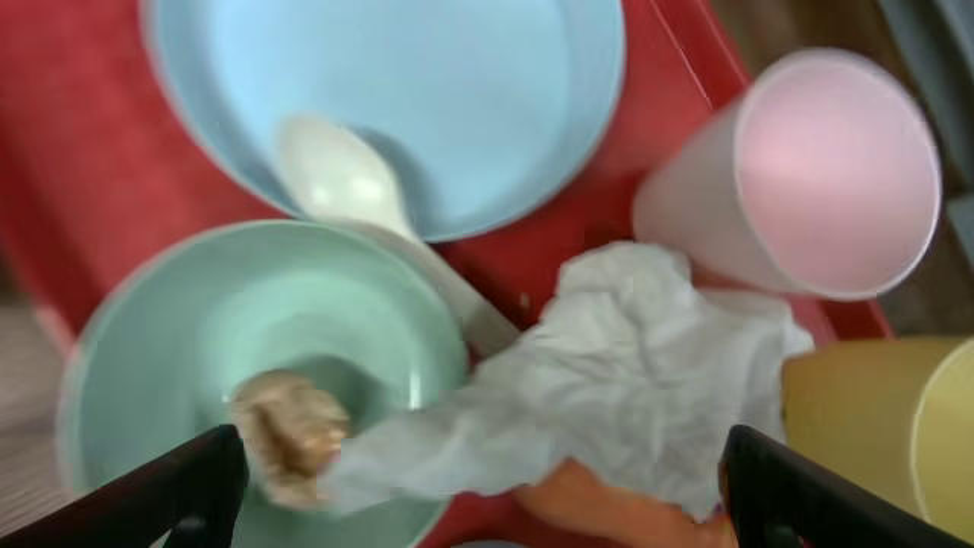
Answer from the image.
A tool is carried from the carrot straight over to the pink cup. Does it head left or right in the picture? -> Right.
Between the carrot and the pink cup, which has the larger pixel column number, counting from the image's left edge: the carrot or the pink cup? -> The pink cup.
Pulling a blind down over this picture from the top, which disappears first: the carrot or the pink cup? -> The pink cup.
Is the part of the green bowl at x=181, y=350 lost if only the left half of the frame is kept? -> No.
